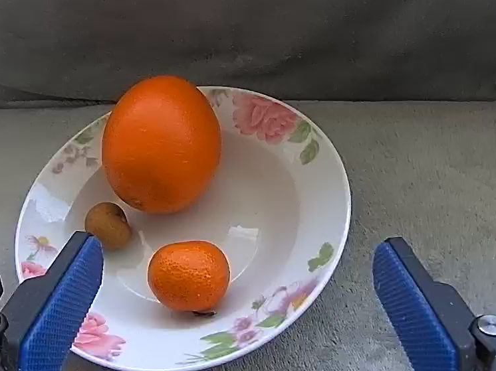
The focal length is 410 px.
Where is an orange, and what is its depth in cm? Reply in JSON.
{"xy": [163, 133], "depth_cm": 20.0}
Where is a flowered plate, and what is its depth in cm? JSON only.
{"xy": [274, 208], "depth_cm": 21.7}
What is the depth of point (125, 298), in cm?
19.2
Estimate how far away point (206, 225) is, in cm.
22.3
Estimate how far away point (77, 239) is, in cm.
10.7
